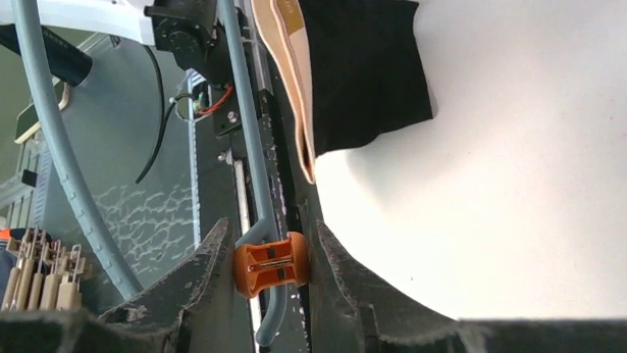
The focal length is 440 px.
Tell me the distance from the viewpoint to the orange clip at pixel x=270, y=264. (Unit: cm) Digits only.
12.4

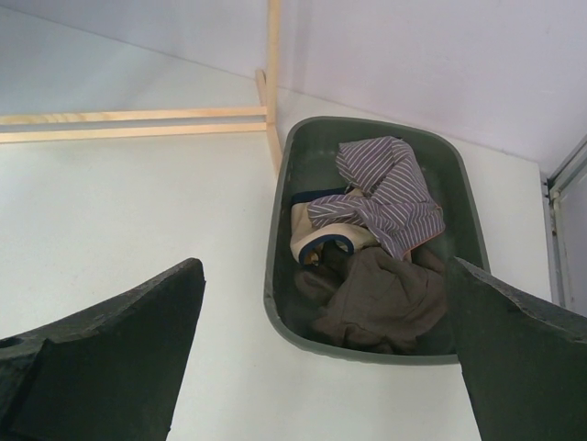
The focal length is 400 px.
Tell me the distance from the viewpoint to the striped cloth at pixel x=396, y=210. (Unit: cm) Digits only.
45.4

